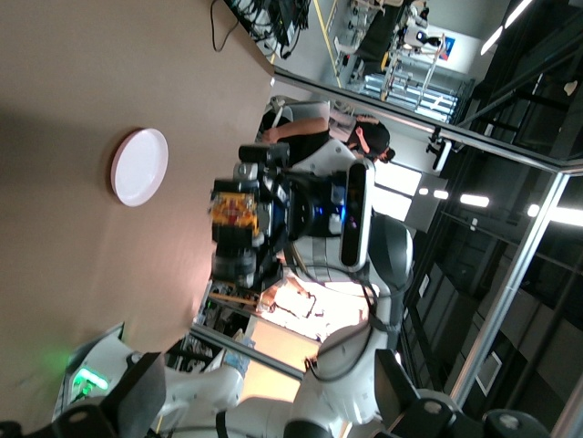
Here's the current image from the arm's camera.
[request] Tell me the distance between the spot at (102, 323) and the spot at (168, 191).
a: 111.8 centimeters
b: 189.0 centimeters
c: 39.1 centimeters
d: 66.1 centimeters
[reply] c
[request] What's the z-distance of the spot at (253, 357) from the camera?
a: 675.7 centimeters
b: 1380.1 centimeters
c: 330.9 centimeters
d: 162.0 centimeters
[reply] d
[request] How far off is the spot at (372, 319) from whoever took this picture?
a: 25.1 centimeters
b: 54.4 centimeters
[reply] b
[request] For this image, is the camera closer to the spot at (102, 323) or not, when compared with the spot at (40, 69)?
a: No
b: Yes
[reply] a
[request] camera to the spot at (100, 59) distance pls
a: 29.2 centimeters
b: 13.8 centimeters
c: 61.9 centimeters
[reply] c
